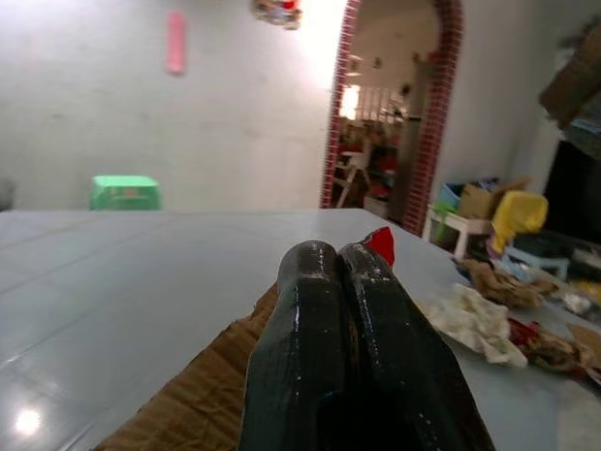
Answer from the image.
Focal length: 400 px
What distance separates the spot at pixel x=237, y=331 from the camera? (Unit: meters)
0.113 m
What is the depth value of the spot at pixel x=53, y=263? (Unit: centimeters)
49.7 cm
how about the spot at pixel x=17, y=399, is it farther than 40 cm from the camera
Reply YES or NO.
NO
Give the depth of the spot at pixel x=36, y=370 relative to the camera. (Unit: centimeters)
30.0 cm
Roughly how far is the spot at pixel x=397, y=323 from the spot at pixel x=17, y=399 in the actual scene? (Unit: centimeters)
31.1 cm
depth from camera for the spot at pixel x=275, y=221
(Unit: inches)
32.9 in
